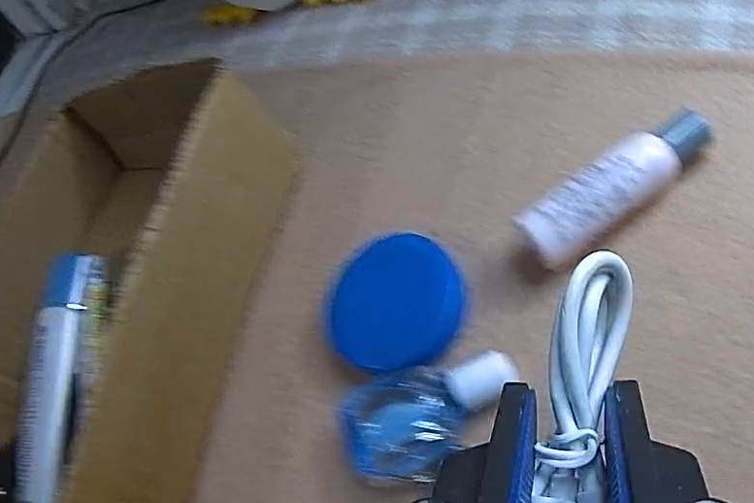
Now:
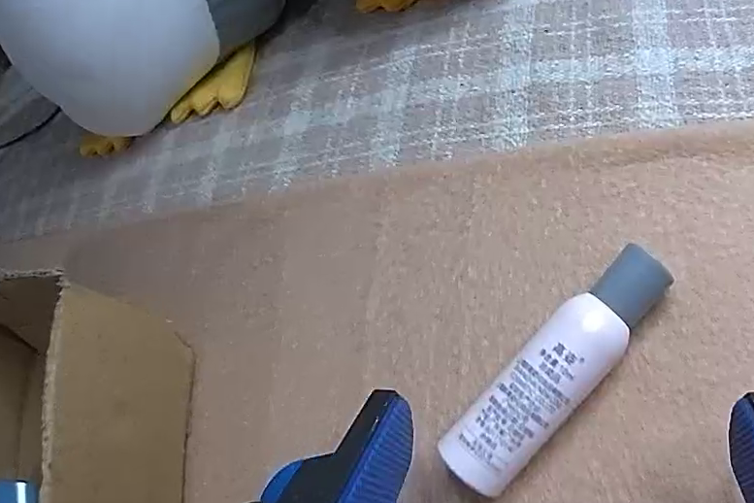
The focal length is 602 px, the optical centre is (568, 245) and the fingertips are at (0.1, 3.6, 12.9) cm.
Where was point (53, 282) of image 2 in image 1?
[209, 66]
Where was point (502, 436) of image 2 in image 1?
[572, 212]
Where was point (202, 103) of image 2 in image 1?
out of view
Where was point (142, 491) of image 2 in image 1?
[230, 264]
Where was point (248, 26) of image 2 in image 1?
out of view
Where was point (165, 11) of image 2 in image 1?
out of view
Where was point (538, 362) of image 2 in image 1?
[607, 166]
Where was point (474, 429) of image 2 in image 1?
[548, 205]
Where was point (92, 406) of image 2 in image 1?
[217, 168]
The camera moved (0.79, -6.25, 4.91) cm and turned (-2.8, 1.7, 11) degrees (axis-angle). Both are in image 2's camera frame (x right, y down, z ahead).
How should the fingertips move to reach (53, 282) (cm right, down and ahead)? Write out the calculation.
Match in image 1: (209, 66)
Lens distortion: too large to triangulate
Depth by eye ≈ 14.0 cm
Right of the camera ≈ -16.6 cm
Down from the camera ≈ 1.2 cm
From the fingertips = (right, down, depth) − fingertips = (-16.6, 1.2, 14.0) − (0.1, 3.6, 12.9) = (-16.7, -2.4, 1.1) cm
Between the fingers? no
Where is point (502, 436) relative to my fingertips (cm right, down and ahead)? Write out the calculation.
Match in image 1: (572, 212)
Lens distortion: small
With the camera's turn undone = (572, 212) rotated by (2.8, -1.7, -11) degrees = (545, 184)
Disparity in y = 184 − 436 = -252 px
Pixels from centre = 184 − 245 = -61 px
Depth = (focal length × move down − pixels from centre × move ahead) ÷ disparity = (602 × (-6.25) − (-61) × 4.91) ÷ (-252) = (-3762.5 − (-299.51)) ÷ (-252) = -3462.99 ÷ (-252) = 13.7 cm
Right of the camera ≈ -1.6 cm
Down from the camera ≈ 4.5 cm
From the fingertips = (right, down, depth) − fingertips = (-1.6, 4.5, 13.7) − (0.1, 3.6, 12.9) = (-1.7, 0.9, 0.8) cm
Between the fingers? maybe
